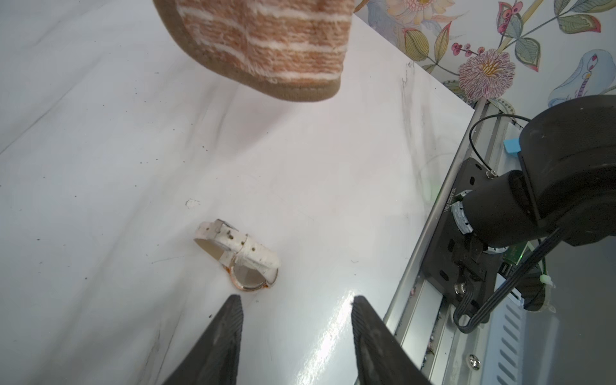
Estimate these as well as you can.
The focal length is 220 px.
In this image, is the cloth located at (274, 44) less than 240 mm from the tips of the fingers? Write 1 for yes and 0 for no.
1
